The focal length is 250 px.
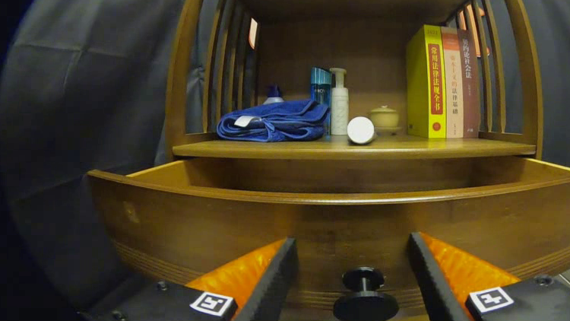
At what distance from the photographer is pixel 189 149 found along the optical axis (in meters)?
0.357

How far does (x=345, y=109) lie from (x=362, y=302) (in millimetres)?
549

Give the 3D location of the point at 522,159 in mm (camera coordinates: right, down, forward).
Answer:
(325, 7, 230)

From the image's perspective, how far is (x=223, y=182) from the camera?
0.455m

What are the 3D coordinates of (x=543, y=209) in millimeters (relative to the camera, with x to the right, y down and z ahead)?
(185, 51, 107)

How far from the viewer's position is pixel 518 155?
0.243 m

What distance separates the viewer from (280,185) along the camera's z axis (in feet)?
1.556

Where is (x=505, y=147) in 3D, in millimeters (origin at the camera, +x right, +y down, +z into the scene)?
(290, -13, 238)

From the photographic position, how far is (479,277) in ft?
0.237

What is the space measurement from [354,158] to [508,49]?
111.8 centimetres

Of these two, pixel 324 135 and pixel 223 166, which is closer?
pixel 223 166

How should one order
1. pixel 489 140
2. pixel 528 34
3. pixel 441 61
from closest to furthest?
pixel 528 34
pixel 489 140
pixel 441 61

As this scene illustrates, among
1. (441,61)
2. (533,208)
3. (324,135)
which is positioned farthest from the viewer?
(324,135)

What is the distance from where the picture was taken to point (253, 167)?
48.1cm

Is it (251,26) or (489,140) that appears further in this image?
(251,26)

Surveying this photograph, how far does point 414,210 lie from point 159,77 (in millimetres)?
1014

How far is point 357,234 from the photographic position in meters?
0.143

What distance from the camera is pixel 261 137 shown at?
432mm

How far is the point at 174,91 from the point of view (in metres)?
0.359

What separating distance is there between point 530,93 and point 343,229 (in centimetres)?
35.5

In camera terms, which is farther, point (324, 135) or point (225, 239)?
point (324, 135)

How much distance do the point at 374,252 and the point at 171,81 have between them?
376mm

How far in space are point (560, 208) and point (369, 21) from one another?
0.703 metres
